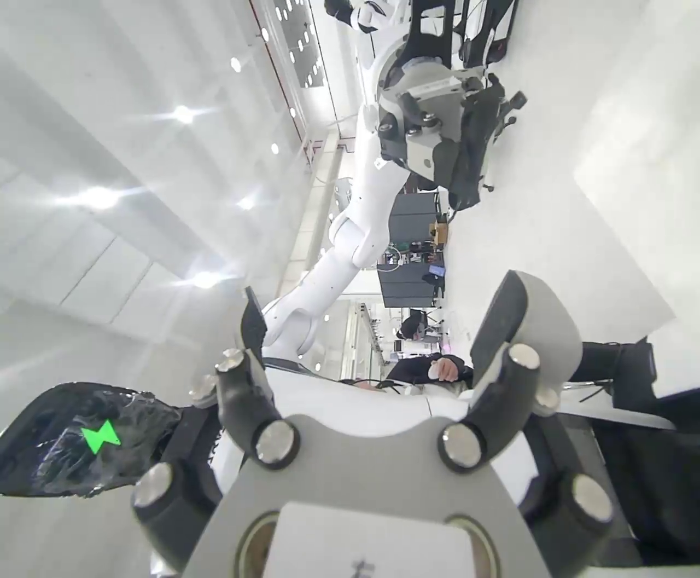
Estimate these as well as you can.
camera-nearest of pixel (114, 132) and pixel (643, 77):
pixel (643, 77)
pixel (285, 70) distance from lens:
650 centimetres
pixel (543, 90) observed depth:
162 centimetres
camera proximity pixel (89, 287) vs pixel (165, 170):
pixel (89, 287)
pixel (477, 128) distance to camera:
12 centimetres
Euclidean pixel (477, 128)–pixel (643, 77):
29 centimetres
Euclidean distance pixel (285, 70) to pixel (114, 132):
475 centimetres
